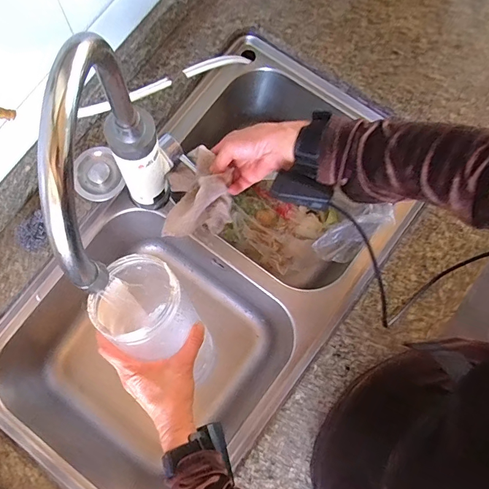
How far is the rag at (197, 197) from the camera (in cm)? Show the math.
Endpoints: (193, 149), (193, 234)
Physical span ≈ 11.4 cm
Span in pixels = 234 - 149 = 85 px
Focal length ≈ 380 px
Depth = focal length * physical span / span in pixels = 380 * 11.4 / 85 = 51.0 cm
